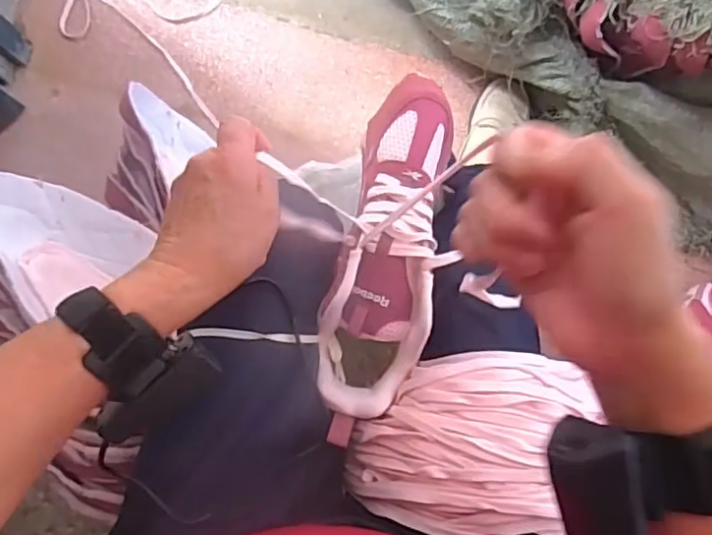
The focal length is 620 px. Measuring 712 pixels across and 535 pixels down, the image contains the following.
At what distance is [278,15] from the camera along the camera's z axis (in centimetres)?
99.8

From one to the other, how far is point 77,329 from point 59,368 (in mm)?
20

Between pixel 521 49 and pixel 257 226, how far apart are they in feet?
2.026

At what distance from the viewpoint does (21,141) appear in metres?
0.949

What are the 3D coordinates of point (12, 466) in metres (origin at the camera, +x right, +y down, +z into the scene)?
(-0.156, 0.090, 0.291)

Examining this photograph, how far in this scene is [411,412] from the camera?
0.457 meters

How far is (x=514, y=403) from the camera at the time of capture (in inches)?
17.66

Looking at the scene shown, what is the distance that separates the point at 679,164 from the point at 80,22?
92.1 cm

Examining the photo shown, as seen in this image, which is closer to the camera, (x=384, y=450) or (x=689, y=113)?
(x=384, y=450)

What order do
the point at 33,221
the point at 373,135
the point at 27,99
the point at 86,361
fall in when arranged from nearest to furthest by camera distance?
the point at 86,361, the point at 373,135, the point at 33,221, the point at 27,99

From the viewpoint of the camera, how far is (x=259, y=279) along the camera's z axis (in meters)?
0.451

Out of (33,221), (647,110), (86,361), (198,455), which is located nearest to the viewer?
(86,361)

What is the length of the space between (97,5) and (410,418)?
0.864 metres

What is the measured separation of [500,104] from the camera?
926 mm

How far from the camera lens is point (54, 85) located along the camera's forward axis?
96.2 cm

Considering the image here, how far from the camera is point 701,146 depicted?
82.5cm

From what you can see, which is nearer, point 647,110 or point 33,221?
point 33,221

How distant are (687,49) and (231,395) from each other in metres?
0.656

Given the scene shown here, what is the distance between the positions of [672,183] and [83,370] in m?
0.859

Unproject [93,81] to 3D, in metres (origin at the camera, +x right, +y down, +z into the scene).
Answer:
(-0.396, -0.282, 0.959)

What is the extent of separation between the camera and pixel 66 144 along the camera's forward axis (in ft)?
3.084

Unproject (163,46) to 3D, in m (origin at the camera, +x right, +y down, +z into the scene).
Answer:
(-0.295, -0.339, 0.967)

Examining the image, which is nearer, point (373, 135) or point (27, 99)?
point (373, 135)
